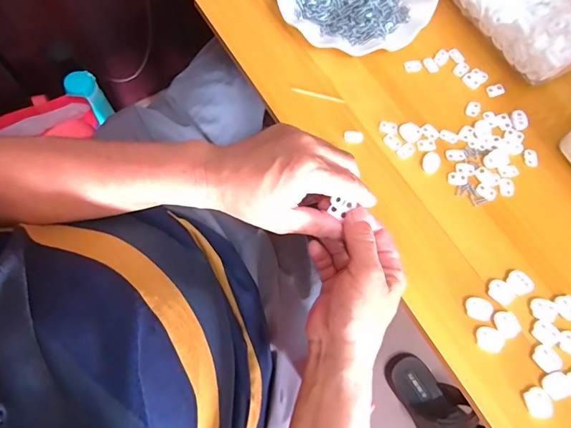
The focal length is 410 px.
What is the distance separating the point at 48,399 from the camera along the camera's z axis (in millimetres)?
212

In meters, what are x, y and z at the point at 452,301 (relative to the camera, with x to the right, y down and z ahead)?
(0.156, 0.082, 0.400)

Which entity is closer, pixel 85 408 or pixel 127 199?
pixel 85 408

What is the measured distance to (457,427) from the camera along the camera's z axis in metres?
0.769

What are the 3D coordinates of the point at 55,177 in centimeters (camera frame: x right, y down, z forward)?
(-18.6, -3.0, 31.9)

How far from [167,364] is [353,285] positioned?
0.149 metres

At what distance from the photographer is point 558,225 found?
433 mm

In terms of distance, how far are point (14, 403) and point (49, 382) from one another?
0.026 m

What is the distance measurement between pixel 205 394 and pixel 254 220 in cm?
14.1

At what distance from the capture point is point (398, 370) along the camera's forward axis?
82.2 cm

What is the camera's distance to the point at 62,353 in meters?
0.241

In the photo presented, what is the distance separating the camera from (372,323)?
12.67 inches

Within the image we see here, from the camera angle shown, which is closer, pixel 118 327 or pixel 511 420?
pixel 118 327

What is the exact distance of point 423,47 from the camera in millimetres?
487

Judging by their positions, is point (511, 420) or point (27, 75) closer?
point (511, 420)

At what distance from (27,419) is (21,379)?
0.070 ft

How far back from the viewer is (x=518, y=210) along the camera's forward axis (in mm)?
431

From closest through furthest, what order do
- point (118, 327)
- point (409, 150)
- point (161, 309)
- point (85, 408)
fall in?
1. point (85, 408)
2. point (118, 327)
3. point (161, 309)
4. point (409, 150)

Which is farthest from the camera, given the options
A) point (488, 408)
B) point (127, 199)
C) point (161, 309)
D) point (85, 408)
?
point (488, 408)

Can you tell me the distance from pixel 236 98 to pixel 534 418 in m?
0.471

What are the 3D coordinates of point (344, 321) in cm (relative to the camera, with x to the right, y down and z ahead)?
(4.4, 8.2, 31.7)

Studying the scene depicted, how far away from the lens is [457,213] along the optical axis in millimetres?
428
